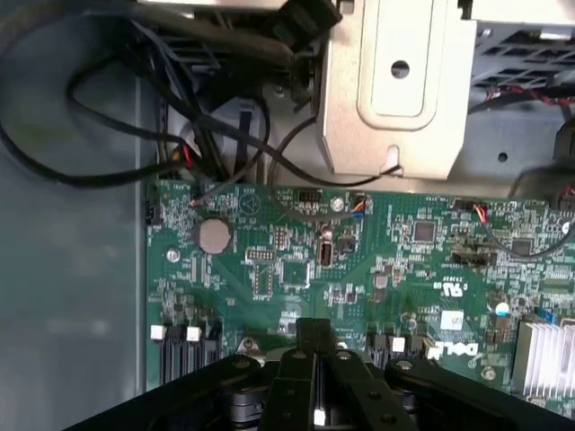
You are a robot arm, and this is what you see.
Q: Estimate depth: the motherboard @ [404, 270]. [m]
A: I'd say 0.209 m.
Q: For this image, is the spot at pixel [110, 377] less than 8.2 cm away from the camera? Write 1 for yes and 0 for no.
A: 0
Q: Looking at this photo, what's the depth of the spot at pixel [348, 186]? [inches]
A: Roughly 8.0 in from the viewpoint.
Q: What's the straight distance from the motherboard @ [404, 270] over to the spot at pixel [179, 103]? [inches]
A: Around 6.2 in, point to point.
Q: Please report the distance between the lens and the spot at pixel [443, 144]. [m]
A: I'd say 0.120 m.
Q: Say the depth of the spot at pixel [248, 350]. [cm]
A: The depth is 21.6 cm.
